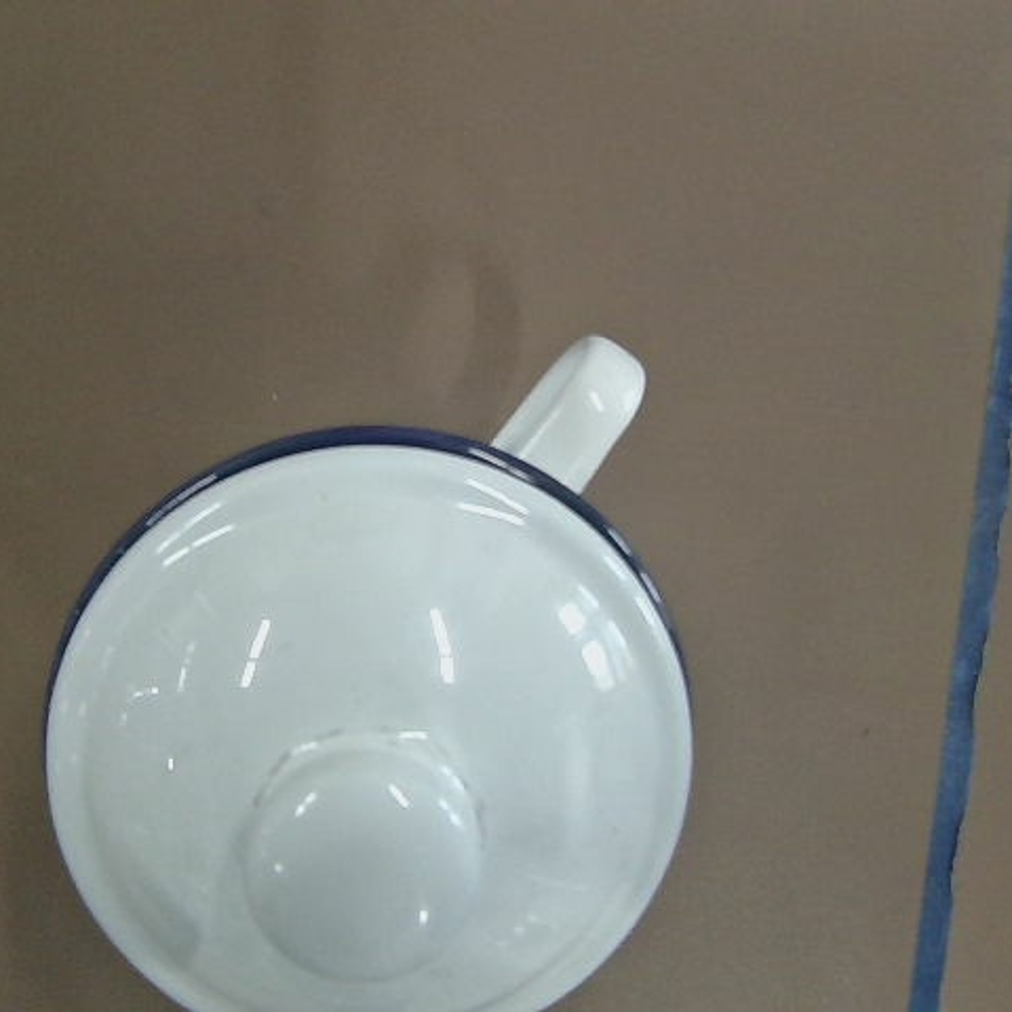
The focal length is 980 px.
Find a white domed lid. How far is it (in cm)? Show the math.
Position in the image: (380, 717)
Edges: (45, 746), (680, 658)
Apparent size = √((680 − 45)² + (746 − 658)²) = 641 px
Real size ≈ 10.2 cm
Distance from the camera = focal length × real size / apparent size = 980 × 10.2 / 641 = 15.6 cm
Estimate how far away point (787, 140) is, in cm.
24.8
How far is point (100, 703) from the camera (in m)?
0.152
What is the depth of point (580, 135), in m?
0.245
